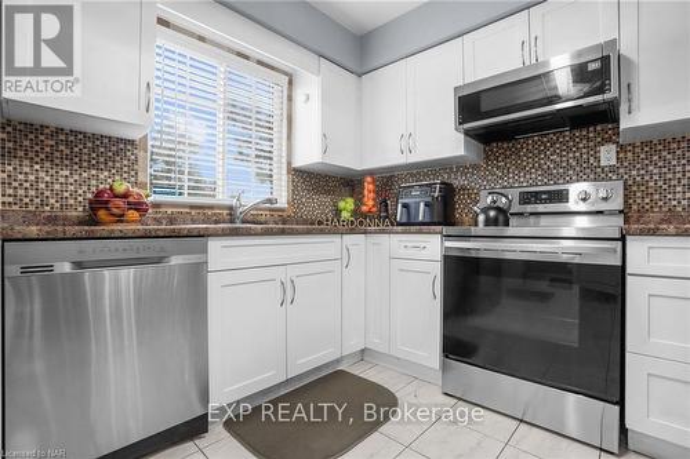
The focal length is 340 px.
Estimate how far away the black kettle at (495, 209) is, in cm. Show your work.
Opposite edges: (493, 190), (493, 226)
Physical size ≈ 21.3 cm
Size in pixels = 226 - 190 = 36 px
Depth = focal length · physical size / size in pixels = 340 · 21.3 / 36 = 201.2 cm
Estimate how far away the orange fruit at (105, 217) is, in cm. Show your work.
Opposite edges: (95, 217), (117, 217)
Physical size ≈ 10.3 cm
Size in pixels = 117 - 95 = 22 px
Depth = focal length · physical size / size in pixels = 340 · 10.3 / 22 = 159.2 cm
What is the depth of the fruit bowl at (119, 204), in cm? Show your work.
Opposite edges: (88, 203), (150, 203)
Physical size ≈ 29.1 cm
Size in pixels = 150 - 88 = 62 px
Depth = focal length · physical size / size in pixels = 340 · 29.1 / 62 = 159.6 cm
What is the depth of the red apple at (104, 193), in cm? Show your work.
Opposite edges: (92, 196), (114, 196)
Physical size ≈ 10.0 cm
Size in pixels = 114 - 92 = 22 px
Depth = focal length · physical size / size in pixels = 340 · 10.0 / 22 = 154.5 cm
